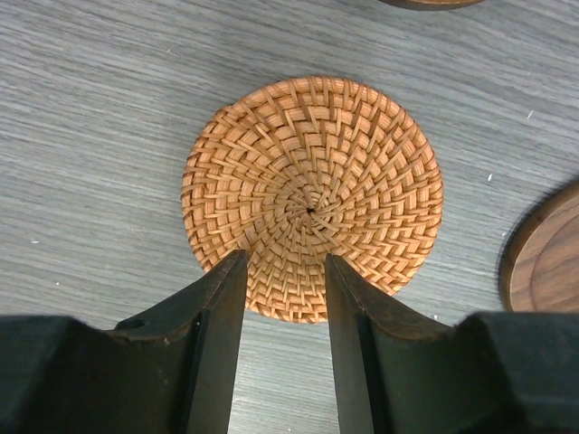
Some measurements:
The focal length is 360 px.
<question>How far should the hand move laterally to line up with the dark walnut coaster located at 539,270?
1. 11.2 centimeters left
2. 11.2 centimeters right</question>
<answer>2.</answer>
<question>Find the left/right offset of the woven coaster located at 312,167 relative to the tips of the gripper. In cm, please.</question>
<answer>1.1 centimeters right</answer>
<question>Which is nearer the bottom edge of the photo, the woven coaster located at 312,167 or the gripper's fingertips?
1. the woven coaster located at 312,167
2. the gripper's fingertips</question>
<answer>2.</answer>
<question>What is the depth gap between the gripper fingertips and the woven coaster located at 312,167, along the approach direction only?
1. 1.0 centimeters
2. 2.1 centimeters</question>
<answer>2.</answer>
